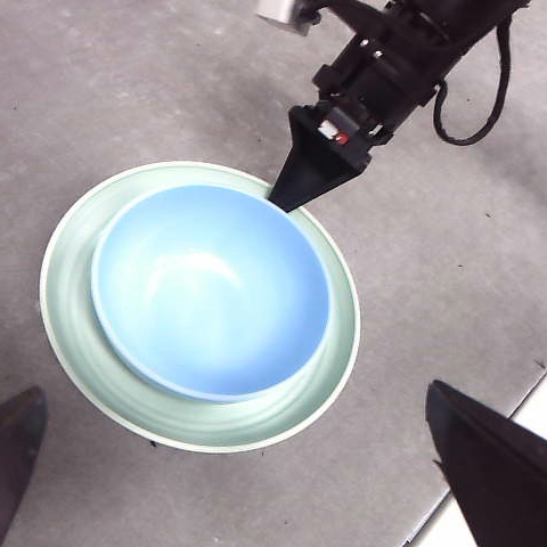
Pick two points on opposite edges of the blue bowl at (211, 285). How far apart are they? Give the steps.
Real span ≈ 14.6 cm
Edge pixels: (93, 269), (328, 316)
Span in the image = √((328 − 93)² + (316 − 269)²) = 240 px
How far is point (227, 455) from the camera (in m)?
0.351
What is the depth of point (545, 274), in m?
0.492
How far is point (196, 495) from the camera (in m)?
0.334
